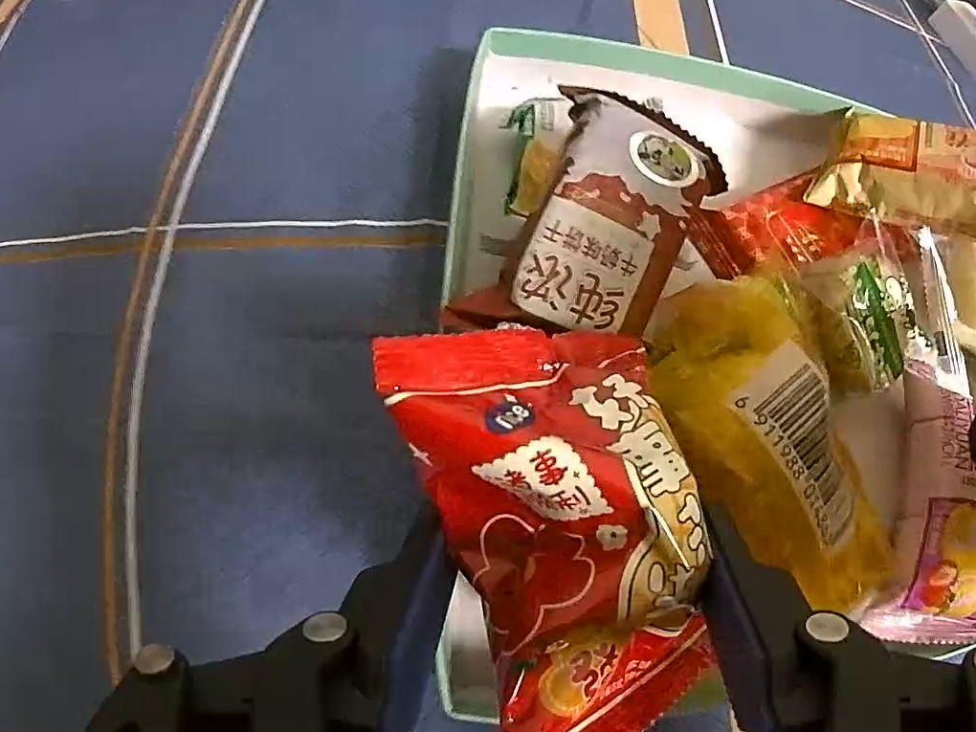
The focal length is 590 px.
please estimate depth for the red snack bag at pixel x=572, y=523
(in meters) Approx. 0.094 meters.
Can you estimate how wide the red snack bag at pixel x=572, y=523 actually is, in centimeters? Approx. 4.5 centimeters.
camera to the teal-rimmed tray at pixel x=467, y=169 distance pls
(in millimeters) Approx. 181 millimeters.
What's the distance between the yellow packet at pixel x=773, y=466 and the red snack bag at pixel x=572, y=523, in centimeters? Approx. 5.4 centimeters.
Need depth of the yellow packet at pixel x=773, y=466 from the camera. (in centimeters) Approx. 12.4 centimeters.
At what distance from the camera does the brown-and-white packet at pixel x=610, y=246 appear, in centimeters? Approx. 15.6 centimeters.
